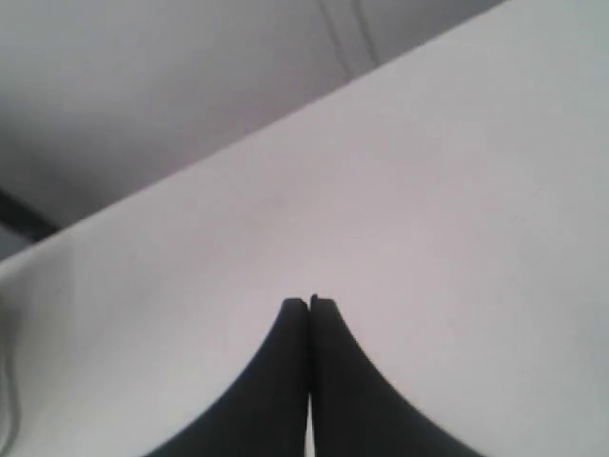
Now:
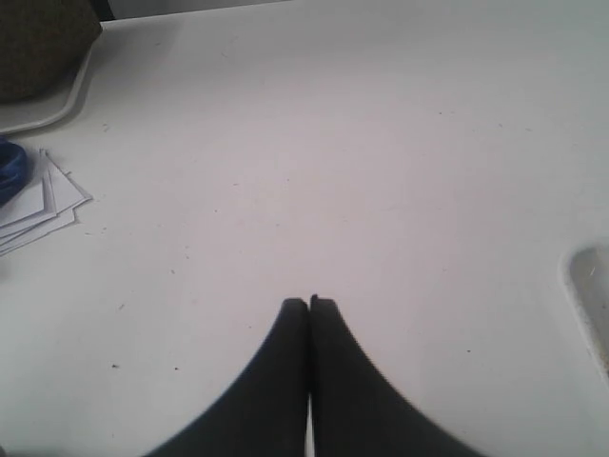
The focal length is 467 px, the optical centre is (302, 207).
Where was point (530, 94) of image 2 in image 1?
[437, 259]
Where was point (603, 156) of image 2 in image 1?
[529, 342]
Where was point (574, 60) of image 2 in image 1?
[464, 190]
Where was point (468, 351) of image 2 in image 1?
out of view
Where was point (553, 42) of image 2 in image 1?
[437, 165]
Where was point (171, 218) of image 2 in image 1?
out of view
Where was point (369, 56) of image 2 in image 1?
[272, 240]
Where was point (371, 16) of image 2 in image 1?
[256, 174]
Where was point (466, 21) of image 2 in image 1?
[348, 155]
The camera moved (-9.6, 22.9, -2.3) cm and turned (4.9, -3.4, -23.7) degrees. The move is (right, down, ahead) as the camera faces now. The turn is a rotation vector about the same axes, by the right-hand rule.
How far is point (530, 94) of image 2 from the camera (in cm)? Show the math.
Same point in image 1: (437, 259)
Lens distortion: small
Corrected for the turn = (437, 259) rotated by (-4.9, 3.4, 23.7) degrees = (428, 358)
Parallax in y = 358 - 94 = 264 px
Pixels from centre = 358 - 207 = 151 px
Depth = (focal length * move down - pixels from centre * move ahead) / parallax = (467 * 22.9 - 151 * (-2.3)) / 264 = (10694.3 - (-347.3)) / 264 = 11041.6 / 264 = 41.8 cm
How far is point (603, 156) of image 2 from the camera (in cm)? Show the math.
Same point in image 1: (529, 342)
Lens distortion: small
Corrected for the turn = (529, 342) rotated by (-4.9, 3.4, 23.7) degrees = (485, 482)
Parallax in y = 482 - 156 = 326 px
Pixels from centre = 482 - 207 = 275 px
Depth = (focal length * move down - pixels from centre * move ahead) / parallax = (467 * 22.9 - 275 * (-2.3)) / 326 = (10694.3 - (-632.5)) / 326 = 11326.8 / 326 = 34.7 cm
